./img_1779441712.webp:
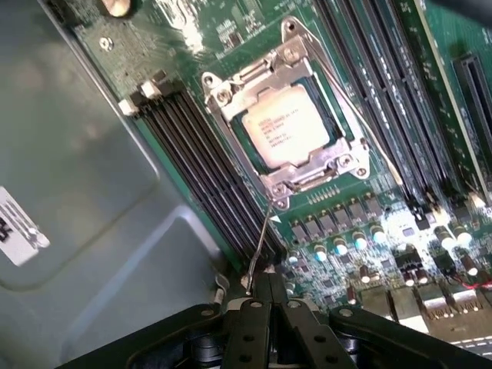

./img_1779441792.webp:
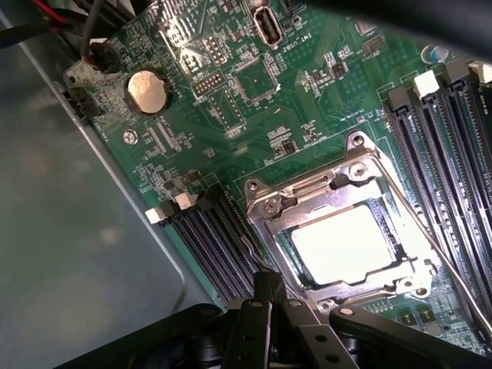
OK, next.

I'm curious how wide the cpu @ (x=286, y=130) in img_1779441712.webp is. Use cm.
4.2 centimetres

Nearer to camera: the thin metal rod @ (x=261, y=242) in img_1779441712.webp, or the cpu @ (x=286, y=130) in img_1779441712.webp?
The cpu, it seems.

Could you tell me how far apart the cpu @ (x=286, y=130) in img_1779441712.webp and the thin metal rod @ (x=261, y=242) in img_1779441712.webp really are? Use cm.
I'd say 8.5 centimetres.

